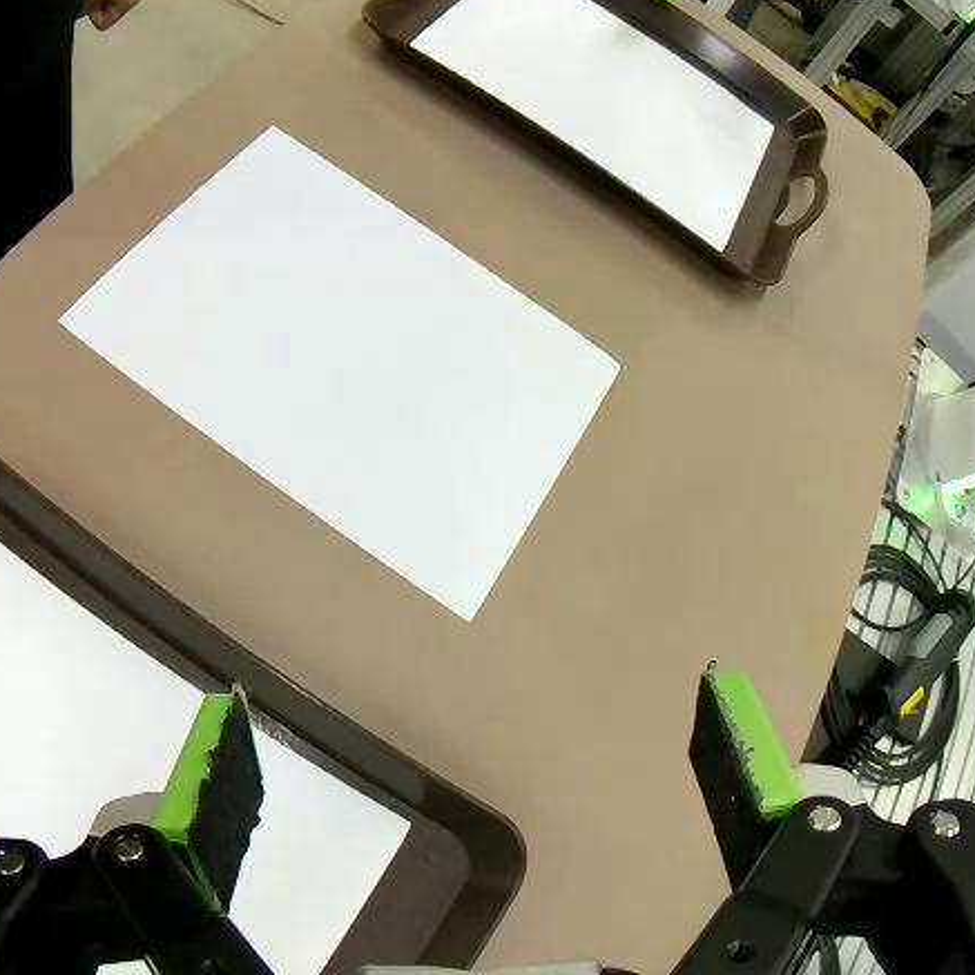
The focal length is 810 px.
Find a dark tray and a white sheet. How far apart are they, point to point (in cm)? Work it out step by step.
Dark tray: pixel (449, 884), depth ≈ 38.1 cm
White sheet: pixel (346, 351), depth ≈ 48.5 cm
Gap in the image plane ≈ 29.5 cm
Depth gap = 48.5 - 38.1 = 10.4 cm
Distance = √(gap in the image plane² + depth gap²) = √(29.5² + 10.4²) = 31.3 cm
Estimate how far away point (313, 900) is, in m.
0.361
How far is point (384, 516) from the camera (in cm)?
45.3
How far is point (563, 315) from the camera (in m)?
0.541
